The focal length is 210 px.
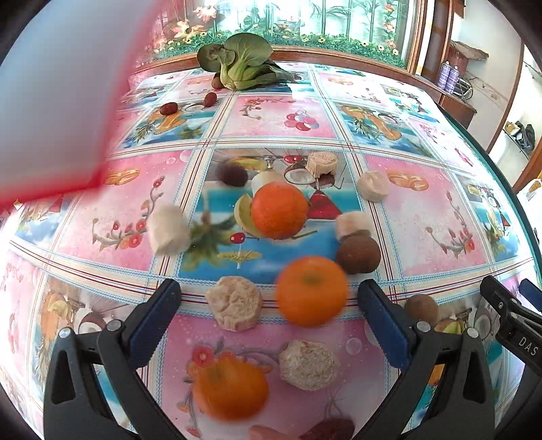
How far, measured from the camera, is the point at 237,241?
0.132m

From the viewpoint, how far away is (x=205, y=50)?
0.803 ft

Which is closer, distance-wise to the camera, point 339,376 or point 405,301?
point 339,376

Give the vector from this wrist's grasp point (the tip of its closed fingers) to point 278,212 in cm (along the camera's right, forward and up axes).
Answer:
(0.5, -1.7, 4.1)

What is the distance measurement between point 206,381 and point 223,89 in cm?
38.4

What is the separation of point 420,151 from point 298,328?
0.846ft

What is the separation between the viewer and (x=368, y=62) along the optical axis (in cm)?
83.1

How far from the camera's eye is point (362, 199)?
15.3cm

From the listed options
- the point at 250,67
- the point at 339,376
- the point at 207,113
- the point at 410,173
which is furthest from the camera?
the point at 250,67

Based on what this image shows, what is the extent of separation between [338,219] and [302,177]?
0.055 metres

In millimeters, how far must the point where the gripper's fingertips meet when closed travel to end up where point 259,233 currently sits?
29

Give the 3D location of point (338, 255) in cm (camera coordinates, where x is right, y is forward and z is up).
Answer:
(4.0, 11.3, -1.8)

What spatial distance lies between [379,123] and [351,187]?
0.164m

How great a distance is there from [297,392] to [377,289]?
0.068 m

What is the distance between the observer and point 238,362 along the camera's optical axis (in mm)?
84

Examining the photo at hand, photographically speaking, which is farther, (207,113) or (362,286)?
(207,113)

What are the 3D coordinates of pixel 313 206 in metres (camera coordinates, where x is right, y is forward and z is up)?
(0.032, 0.149, 0.012)

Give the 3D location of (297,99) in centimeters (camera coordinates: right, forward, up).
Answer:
(4.2, 26.8, 18.3)

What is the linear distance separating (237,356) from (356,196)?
14.0 centimetres

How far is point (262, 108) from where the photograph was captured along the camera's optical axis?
9.71 inches

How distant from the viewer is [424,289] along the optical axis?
0.356ft

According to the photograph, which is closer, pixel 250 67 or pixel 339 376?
pixel 339 376

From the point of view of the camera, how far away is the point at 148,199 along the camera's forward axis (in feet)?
0.505

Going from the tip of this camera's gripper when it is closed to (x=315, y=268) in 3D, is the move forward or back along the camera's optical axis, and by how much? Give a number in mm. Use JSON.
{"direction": "back", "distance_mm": 40}

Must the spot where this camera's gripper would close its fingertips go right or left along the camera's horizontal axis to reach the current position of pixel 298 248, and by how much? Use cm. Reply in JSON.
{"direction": "right", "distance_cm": 1.8}

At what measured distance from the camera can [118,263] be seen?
0.391 feet

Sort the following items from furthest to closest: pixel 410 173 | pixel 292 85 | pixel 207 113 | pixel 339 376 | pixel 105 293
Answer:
pixel 292 85 → pixel 207 113 → pixel 410 173 → pixel 105 293 → pixel 339 376
